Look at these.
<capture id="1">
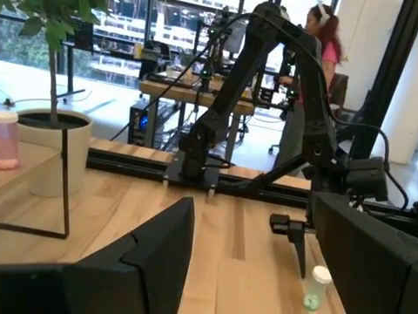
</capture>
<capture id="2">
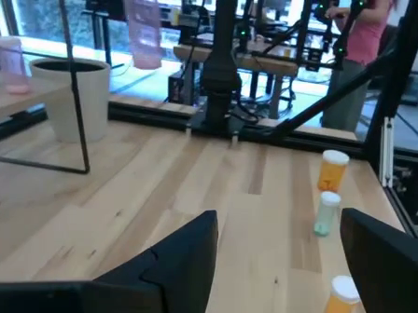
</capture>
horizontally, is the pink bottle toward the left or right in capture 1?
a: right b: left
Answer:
b: left
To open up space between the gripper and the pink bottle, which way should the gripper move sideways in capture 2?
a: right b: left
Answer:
a: right
